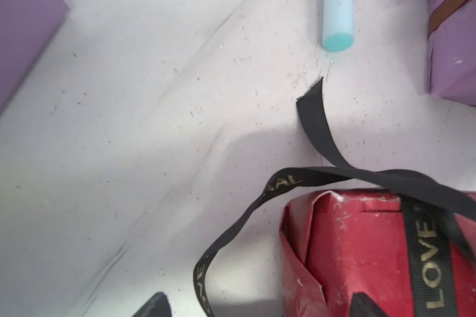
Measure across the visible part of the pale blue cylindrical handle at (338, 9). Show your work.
True span ≈ 2.4 cm
Edge pixels: (323, 9), (353, 9)
Apparent span = 353 − 323 = 30 px
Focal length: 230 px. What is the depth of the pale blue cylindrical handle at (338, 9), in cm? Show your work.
Depth = focal length × true span / apparent span = 230 × 2.4 / 30 = 18.4 cm
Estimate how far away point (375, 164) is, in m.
0.21
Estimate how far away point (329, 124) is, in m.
0.20
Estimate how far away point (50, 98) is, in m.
0.16
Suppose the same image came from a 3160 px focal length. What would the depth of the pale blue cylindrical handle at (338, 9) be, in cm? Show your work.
Depth = focal length × true span / apparent span = 3160 × 2.4 / 30 = 252.8 cm
